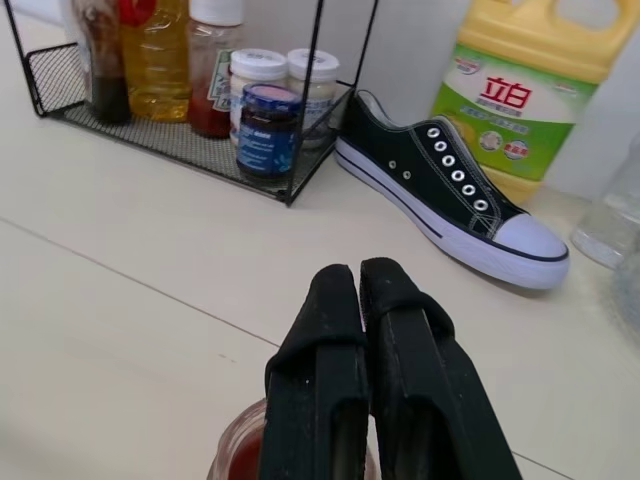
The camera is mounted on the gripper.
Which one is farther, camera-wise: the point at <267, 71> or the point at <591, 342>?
point at <267, 71>
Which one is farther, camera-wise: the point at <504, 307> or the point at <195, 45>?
point at <195, 45>
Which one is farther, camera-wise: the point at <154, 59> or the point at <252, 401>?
point at <154, 59>
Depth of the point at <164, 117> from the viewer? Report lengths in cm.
45.6
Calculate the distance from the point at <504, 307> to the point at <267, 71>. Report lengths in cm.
31.0
